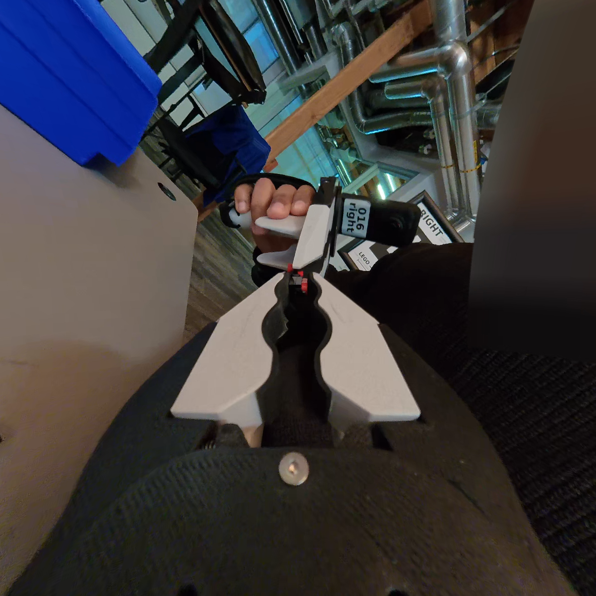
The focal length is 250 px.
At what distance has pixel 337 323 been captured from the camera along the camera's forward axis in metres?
0.094

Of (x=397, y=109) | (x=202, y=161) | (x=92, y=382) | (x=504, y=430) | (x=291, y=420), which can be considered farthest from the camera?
(x=397, y=109)

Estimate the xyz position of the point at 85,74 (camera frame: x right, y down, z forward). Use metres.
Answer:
(-0.171, -0.180, 0.201)

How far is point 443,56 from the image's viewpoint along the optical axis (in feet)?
6.145

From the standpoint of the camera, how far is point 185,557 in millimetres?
40

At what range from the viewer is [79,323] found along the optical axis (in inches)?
5.70

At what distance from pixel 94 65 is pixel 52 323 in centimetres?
21.3

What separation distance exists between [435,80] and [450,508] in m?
3.020

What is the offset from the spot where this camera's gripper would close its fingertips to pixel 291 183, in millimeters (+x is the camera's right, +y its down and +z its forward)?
(-6, -98, 93)

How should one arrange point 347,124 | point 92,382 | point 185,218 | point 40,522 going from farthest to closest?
point 347,124 → point 185,218 → point 92,382 → point 40,522

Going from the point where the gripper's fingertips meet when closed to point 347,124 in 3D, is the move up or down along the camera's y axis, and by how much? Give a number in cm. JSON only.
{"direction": "up", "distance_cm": 263.0}

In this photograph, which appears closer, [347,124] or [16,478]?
[16,478]

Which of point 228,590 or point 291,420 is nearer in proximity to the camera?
point 228,590

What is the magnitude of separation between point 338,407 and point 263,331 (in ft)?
0.121

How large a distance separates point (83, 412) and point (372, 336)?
13.8 centimetres

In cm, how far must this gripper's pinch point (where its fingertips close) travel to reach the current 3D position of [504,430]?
16.8

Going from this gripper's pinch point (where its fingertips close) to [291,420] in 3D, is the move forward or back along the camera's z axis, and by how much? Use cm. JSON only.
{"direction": "forward", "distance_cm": 6.3}

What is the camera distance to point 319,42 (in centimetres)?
398.7

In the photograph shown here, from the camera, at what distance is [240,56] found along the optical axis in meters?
1.138

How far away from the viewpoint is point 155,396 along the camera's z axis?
6.8cm

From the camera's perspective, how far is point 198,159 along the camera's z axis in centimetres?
202.3

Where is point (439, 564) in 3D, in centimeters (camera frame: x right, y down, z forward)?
(2.2, 4.2, 3.9)

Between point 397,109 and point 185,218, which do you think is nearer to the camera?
point 185,218

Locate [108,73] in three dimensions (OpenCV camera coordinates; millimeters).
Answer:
(-155, -183, 204)

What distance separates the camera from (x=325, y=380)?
72 mm

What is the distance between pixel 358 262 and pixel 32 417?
2.459ft

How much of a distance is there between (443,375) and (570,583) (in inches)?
4.60
